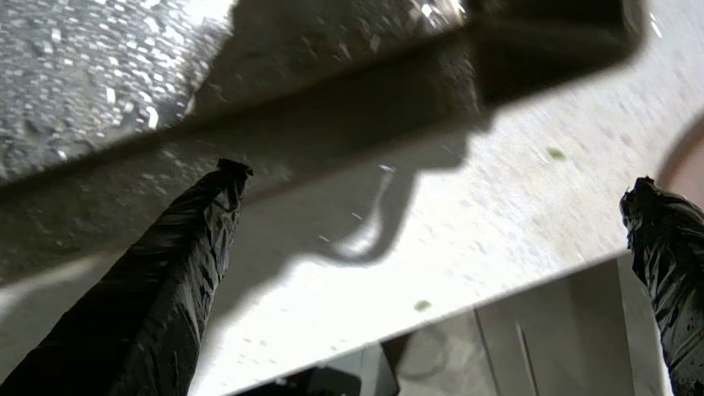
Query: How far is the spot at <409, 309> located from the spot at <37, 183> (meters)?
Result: 0.349 meters
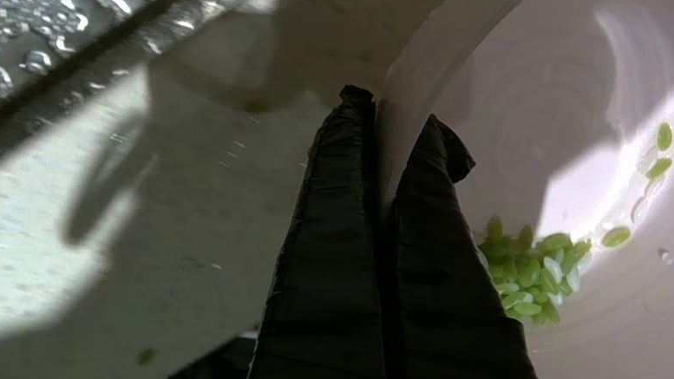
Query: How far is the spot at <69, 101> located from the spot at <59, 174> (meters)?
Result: 0.025 meters
